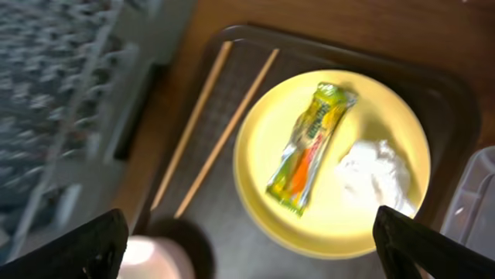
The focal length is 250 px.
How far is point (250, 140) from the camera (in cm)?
29.2
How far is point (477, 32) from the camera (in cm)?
23.6
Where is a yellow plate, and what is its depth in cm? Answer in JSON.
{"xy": [329, 235], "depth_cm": 25.5}
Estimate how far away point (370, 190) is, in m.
0.231
